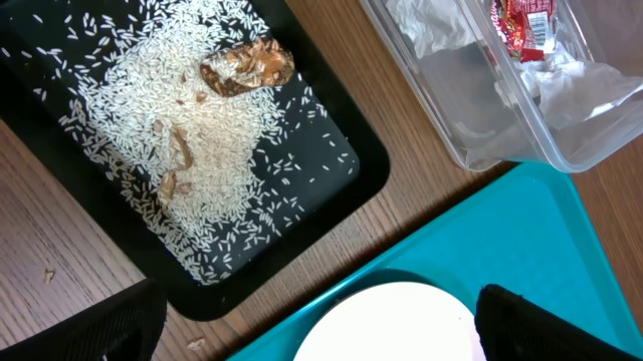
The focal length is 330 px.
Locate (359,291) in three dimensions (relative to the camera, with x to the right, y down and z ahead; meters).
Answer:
(0.030, 0.090, 0.268)

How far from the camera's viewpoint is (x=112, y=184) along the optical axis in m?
0.239

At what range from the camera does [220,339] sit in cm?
26.6

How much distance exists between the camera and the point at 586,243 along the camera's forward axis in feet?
1.063

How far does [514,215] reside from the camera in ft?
1.034

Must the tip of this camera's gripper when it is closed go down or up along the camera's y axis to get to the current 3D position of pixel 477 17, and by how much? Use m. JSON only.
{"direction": "up", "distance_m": 0.128}

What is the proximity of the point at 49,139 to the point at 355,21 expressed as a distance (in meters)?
0.246

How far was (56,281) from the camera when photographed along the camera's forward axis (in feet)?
0.783

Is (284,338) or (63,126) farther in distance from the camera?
(284,338)

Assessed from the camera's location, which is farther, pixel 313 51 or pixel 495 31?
pixel 313 51

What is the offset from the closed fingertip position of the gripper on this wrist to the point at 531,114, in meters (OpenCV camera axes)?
(0.126, -0.074, 0.098)

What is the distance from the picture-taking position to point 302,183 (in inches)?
10.63

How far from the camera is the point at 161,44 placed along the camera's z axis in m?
0.242

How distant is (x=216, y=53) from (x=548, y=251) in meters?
0.356

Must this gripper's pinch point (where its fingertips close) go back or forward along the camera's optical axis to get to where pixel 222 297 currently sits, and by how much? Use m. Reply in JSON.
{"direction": "forward", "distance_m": 0.151}

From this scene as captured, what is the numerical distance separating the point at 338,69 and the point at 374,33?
4.6 centimetres

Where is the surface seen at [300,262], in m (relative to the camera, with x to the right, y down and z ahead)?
(-0.018, 0.068, 0.276)

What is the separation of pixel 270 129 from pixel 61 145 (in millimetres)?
146

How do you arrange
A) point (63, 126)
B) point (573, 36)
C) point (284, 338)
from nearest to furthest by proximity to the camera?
point (63, 126) < point (284, 338) < point (573, 36)

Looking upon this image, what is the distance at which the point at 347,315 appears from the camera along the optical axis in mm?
272

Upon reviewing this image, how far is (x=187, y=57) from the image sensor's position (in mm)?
246

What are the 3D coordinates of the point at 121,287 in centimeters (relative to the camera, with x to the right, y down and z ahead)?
(-15.5, 8.1, 24.8)

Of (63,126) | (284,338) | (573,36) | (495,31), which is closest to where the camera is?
(495,31)

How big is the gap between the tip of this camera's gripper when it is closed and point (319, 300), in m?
0.187

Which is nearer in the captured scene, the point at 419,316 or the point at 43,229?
the point at 43,229

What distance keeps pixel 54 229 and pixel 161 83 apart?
0.132 m
